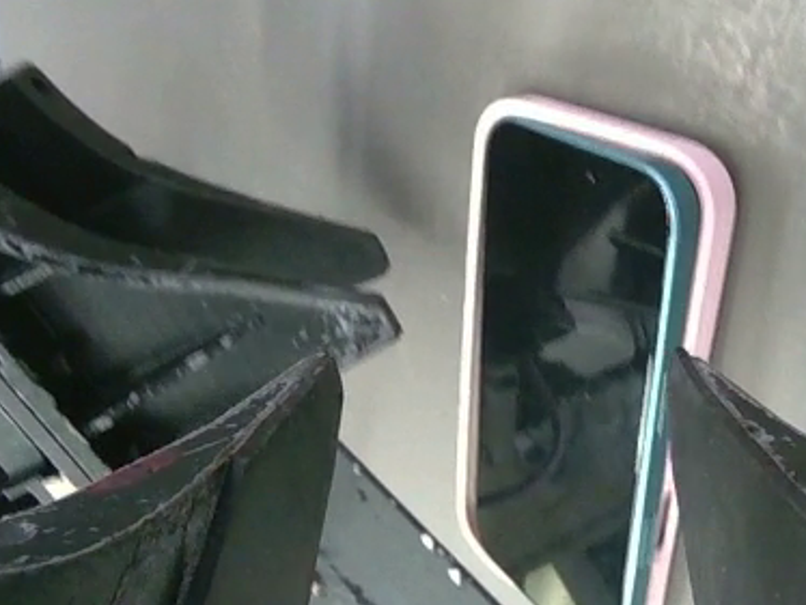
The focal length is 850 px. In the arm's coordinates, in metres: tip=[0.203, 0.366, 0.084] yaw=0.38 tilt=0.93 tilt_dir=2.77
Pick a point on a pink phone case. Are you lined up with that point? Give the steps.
Pink phone case: pixel (705, 171)
Where the gripper would land, going straight down: (690, 295)
Offset right in the picture ≈ 0.001 m
Offset up in the picture ≈ 0.029 m
Picture right, in the arm's axes = (cos(yaw), sin(yaw)) = (cos(0.38), sin(0.38)) = (0.929, 0.371)
Picture up, in the arm's axes = (-sin(yaw), cos(yaw)) = (-0.371, 0.929)
Move = offset right × picture right + offset up × picture up = 0.001 × (0.929, 0.371) + 0.029 × (-0.371, 0.929) = (-0.010, 0.027) m
New position = tip + move = (0.203, 0.366) + (-0.010, 0.027) = (0.193, 0.393) m
Length of the move = √((-0.010)² + 0.027²) = 0.029 m
Lined up (within 0.02 m)? 0.029 ≥ 0.02, so no
